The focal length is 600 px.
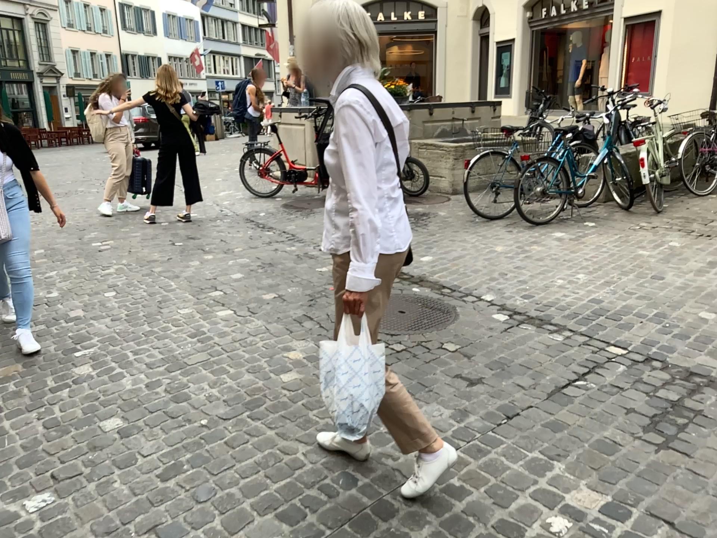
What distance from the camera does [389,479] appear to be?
2.15 m

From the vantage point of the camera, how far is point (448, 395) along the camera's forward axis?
2.77 metres

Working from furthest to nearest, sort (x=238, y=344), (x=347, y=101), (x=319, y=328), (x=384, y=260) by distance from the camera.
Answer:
(x=319, y=328), (x=238, y=344), (x=384, y=260), (x=347, y=101)

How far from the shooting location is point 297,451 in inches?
93.0

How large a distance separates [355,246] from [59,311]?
3.05 m

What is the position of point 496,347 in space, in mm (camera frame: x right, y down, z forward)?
(789, 430, 3295)

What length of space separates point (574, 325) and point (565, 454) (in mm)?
1433

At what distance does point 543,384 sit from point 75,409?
2201 millimetres

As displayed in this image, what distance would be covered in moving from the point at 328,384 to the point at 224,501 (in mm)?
670

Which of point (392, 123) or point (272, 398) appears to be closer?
point (392, 123)

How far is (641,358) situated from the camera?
3.13m

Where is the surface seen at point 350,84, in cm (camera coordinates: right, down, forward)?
(-1, -54, 174)

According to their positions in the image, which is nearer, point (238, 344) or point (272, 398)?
point (272, 398)

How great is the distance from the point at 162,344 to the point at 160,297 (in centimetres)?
90

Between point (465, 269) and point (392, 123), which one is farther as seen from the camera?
point (465, 269)

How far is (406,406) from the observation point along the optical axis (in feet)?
6.41

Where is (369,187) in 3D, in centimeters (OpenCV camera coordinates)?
(5, -24, 176)

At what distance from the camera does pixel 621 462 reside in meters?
2.24

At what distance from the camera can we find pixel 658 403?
8.78ft

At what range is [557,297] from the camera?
402 centimetres

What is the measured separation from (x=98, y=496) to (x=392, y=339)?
68.5 inches

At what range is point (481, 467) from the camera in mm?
2211

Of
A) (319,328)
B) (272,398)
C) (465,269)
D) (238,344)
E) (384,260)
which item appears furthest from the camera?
(465,269)
